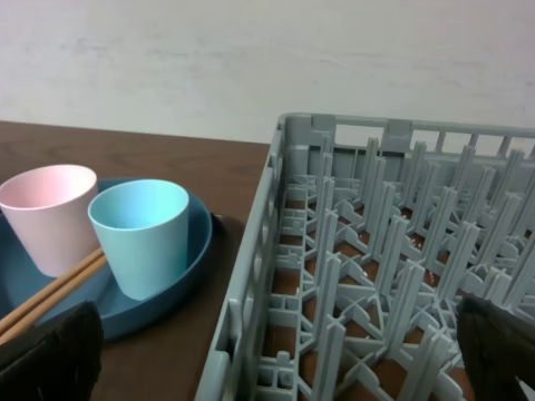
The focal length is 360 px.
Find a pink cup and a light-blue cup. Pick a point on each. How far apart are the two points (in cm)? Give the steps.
Pink cup: pixel (56, 218), depth ≈ 28.4 cm
Light-blue cup: pixel (137, 212), depth ≈ 31.4 cm
Difference in the image plane ≈ 5.4 cm
Depth difference = 31.4 − 28.4 = 3.0 cm
Total distance = √(difference in the image plane² + depth difference²) = √(5.4² + 3.0²) = 6.2 cm
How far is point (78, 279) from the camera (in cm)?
27.4
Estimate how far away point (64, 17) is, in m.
0.562
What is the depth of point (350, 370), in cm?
24.5
